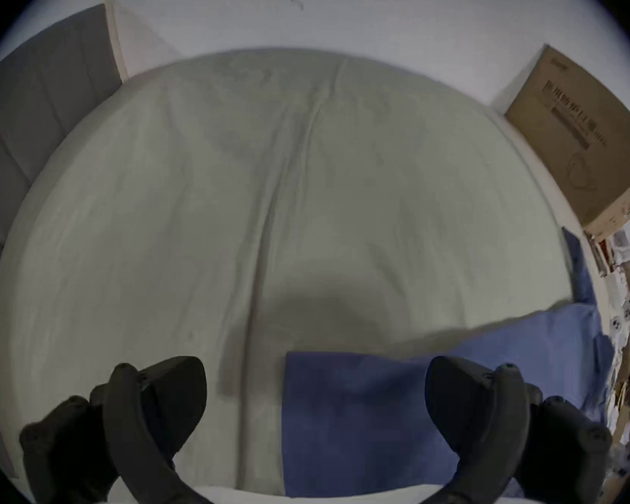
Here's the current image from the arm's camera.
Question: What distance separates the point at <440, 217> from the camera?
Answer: 17.1 centimetres

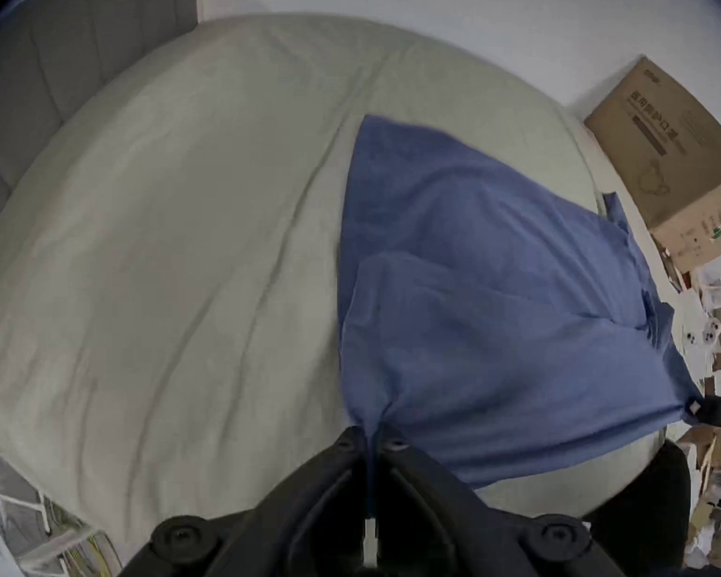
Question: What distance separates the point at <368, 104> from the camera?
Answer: 30.0 centimetres

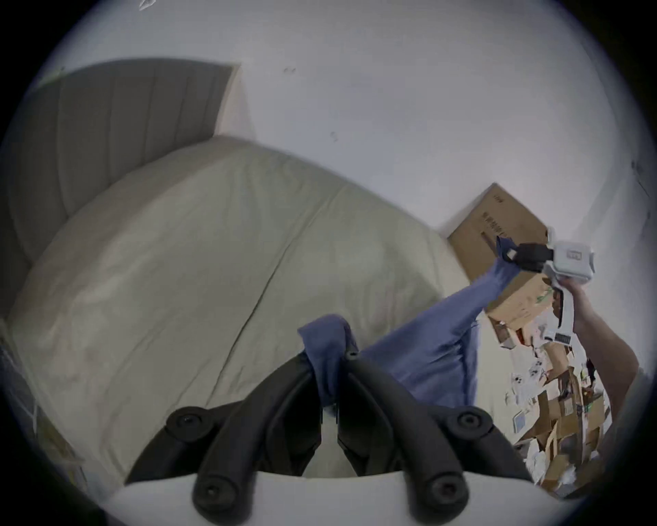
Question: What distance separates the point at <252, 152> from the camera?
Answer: 69.6 centimetres

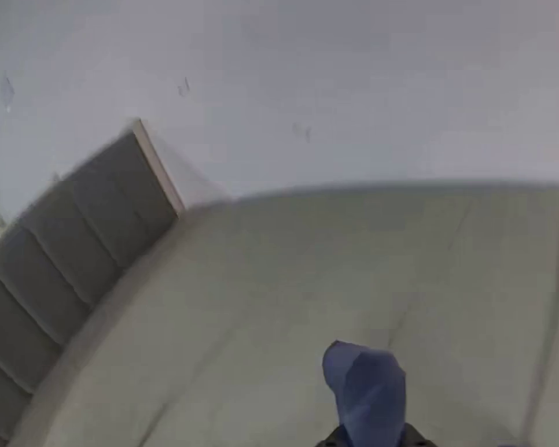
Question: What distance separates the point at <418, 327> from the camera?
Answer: 41.5 centimetres

